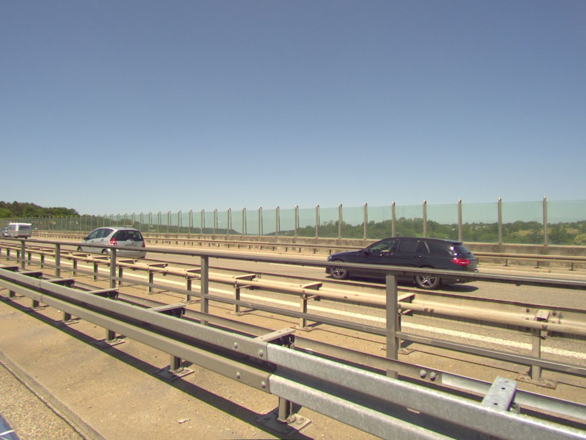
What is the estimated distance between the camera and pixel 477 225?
2165cm

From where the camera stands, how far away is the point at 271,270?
48.8 ft

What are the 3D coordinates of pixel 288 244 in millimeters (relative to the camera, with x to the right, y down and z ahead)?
(-463, 1893, 29530)

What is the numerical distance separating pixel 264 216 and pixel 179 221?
1187 centimetres

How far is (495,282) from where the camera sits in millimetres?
9582

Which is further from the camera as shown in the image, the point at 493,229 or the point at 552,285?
the point at 493,229

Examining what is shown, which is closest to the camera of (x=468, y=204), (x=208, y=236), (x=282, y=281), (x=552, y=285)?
(x=552, y=285)

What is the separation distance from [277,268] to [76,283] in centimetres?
887

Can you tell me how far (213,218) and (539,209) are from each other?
1025 inches

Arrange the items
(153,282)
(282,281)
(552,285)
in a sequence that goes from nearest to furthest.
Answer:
(552,285), (153,282), (282,281)

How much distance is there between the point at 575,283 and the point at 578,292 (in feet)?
0.75

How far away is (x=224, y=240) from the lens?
34.3 meters

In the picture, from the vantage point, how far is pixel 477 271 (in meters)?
9.85

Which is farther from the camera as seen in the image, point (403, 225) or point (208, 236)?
point (208, 236)

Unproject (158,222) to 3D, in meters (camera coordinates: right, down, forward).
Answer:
(-15.54, 0.21, 41.16)

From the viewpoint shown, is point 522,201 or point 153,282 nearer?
point 153,282

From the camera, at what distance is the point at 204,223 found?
119 feet

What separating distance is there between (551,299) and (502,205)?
1286cm

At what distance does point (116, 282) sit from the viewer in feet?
30.4

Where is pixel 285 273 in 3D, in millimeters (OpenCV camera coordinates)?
(-291, 1974, 13837)

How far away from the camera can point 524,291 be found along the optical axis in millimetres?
9106

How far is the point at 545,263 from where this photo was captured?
8.90m

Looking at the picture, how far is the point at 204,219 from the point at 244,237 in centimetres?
633
